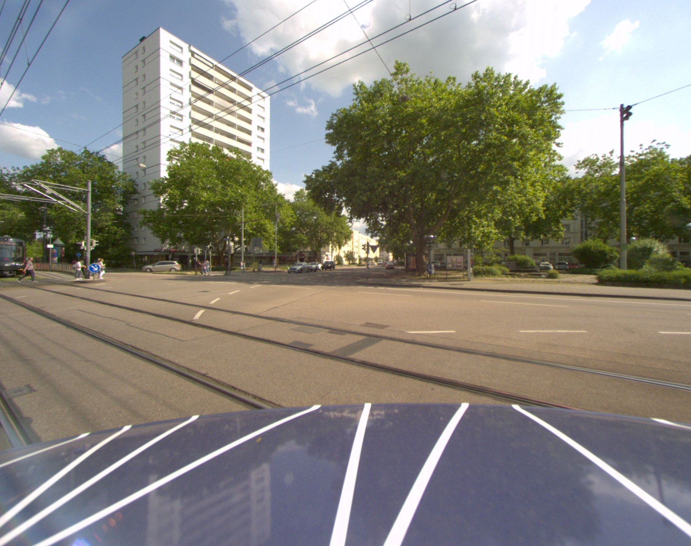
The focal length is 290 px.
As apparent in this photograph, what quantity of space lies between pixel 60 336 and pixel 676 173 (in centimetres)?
5204

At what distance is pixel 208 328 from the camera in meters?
7.42

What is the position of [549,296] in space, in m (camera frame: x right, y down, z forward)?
(10.77, 1.21, 14.33)

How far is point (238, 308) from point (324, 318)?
3.67 m

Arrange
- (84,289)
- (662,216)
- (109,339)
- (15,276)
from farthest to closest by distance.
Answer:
1. (662,216)
2. (15,276)
3. (84,289)
4. (109,339)

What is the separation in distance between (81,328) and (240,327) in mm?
3841

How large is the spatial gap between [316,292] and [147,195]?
61.5m

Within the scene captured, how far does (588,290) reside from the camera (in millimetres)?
15855

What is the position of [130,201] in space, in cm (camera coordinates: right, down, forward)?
(-4399, -1488, 6265)

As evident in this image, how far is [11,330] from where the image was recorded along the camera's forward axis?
759 cm

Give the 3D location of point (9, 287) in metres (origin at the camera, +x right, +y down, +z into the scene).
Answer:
(-20.10, 0.83, 19.16)

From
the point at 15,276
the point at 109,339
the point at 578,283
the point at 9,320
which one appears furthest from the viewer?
the point at 15,276

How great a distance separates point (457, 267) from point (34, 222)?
69.9 meters

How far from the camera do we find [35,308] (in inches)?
433

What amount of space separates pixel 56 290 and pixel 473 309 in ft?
71.5

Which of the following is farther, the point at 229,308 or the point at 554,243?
the point at 554,243

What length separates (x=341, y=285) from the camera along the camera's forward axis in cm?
1992

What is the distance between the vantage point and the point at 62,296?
14529 millimetres

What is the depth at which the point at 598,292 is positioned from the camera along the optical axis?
14707 mm

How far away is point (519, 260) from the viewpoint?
3496cm

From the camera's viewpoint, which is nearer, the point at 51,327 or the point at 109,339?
the point at 109,339

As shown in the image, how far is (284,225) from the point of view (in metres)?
64.4

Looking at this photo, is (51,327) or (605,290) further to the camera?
(605,290)
